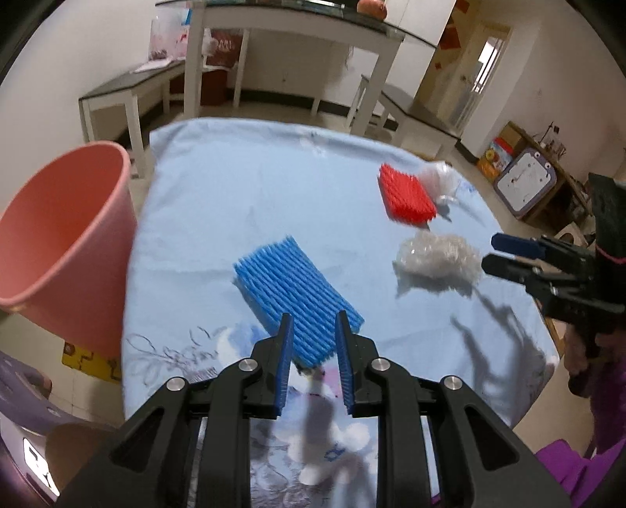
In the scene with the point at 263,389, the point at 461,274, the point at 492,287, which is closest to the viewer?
the point at 263,389

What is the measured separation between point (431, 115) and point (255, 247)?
1305mm

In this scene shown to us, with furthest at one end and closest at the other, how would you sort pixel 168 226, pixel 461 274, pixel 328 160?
pixel 328 160, pixel 461 274, pixel 168 226

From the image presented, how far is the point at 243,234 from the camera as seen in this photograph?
0.200 m

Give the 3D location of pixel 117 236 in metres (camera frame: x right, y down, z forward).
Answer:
(-0.170, -0.019, 0.156)

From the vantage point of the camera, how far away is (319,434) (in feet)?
0.390

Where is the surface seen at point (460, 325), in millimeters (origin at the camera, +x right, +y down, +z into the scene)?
(139, 64, 193)

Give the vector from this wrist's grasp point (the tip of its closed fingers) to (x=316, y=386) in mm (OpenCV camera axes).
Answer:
(2, 48, 9)

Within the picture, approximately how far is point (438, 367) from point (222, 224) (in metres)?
0.220

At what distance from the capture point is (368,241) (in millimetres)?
233

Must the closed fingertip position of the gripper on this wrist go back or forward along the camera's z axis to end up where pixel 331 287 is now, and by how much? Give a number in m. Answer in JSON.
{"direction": "forward", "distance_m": 0.049}

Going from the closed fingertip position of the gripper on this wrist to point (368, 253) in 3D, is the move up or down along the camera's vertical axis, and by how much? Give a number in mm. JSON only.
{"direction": "up", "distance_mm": 39}

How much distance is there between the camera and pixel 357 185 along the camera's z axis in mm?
288

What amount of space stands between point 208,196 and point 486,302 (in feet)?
1.041

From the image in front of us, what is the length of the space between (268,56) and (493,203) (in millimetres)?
2293

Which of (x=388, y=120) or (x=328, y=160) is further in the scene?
(x=388, y=120)

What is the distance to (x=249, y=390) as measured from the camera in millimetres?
69

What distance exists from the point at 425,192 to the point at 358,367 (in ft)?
0.914

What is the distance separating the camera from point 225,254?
0.183 metres

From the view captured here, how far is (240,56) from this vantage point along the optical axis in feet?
3.832

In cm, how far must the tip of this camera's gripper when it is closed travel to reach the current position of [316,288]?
4.5

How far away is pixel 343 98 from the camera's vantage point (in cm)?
165.7

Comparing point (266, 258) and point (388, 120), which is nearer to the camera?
point (266, 258)

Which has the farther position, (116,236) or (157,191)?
(157,191)

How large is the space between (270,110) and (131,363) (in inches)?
73.27

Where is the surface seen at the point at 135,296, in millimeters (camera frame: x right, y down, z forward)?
(-127, 28, 136)

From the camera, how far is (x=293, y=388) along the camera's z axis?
0.135 meters
